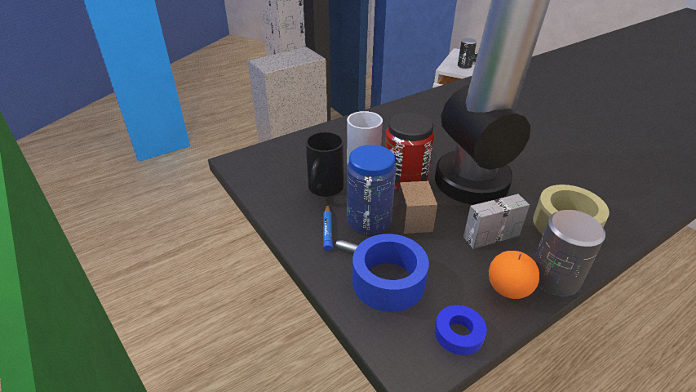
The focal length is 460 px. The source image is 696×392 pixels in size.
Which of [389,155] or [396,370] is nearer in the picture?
[396,370]

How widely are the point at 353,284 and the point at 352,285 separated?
0.012m

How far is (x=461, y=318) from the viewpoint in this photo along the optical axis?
24.42 inches

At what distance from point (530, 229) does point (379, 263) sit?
27.6 centimetres

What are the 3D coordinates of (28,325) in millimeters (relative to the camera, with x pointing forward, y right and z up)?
(373, -261, -105)

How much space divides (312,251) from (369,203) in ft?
0.396

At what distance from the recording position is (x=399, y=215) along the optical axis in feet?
2.624

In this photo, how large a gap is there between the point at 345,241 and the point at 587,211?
424 mm

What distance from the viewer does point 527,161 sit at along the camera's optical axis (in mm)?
943

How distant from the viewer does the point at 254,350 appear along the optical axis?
157.0 centimetres

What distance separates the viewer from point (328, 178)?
821mm

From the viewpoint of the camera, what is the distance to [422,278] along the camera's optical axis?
2.065ft

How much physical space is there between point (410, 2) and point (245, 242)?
157.6 cm

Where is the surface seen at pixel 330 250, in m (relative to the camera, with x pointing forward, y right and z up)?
(0.734, -0.029, -0.088)

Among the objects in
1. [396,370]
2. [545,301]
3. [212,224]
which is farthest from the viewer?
[212,224]

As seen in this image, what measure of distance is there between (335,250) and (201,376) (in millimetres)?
1019

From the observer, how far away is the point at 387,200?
2.382 ft

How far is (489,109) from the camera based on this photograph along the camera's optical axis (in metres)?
0.743

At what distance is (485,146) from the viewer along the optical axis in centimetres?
75.4

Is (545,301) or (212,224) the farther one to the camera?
(212,224)

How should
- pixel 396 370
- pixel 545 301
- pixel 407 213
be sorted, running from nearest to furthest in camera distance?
1. pixel 396 370
2. pixel 545 301
3. pixel 407 213

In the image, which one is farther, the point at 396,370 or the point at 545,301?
the point at 545,301

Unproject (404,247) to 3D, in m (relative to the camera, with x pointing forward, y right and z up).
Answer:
(0.683, 0.085, -0.078)
